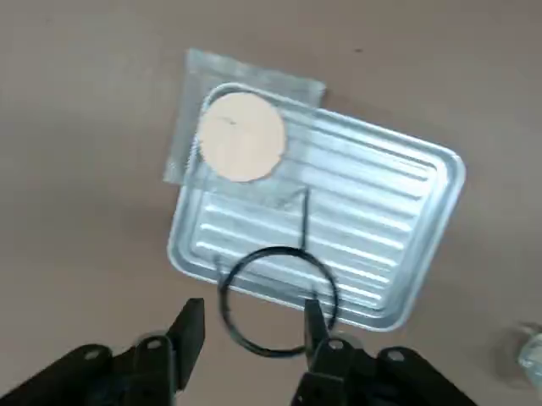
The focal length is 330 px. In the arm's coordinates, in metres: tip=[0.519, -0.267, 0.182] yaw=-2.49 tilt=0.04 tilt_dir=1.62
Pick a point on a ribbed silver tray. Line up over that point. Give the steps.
Ribbed silver tray: at (386, 186)
Spot straight below the gripper: (271, 228)
Gap right in the image: about 0.115 m
Gap up in the image: about 0.044 m
Image right, in the arm's axes = (cos(yaw), sin(yaw)) = (cos(-2.49), sin(-2.49)) = (-0.795, -0.606)
Image up, in the arm's axes = (-sin(yaw), cos(yaw)) = (0.606, -0.795)
Move = gap right * image right + gap up * image up = 0.115 * (-0.795, -0.606) + 0.044 * (0.606, -0.795) = (-0.065, -0.105) m
Target = tip + move = (0.519, -0.267) + (-0.065, -0.105) = (0.454, -0.372) m
Length of the move = sqrt((-0.065)^2 + (-0.105)^2) = 0.123 m
Lined up before the move (within 0.02 m)? 0.123 >= 0.02, so no
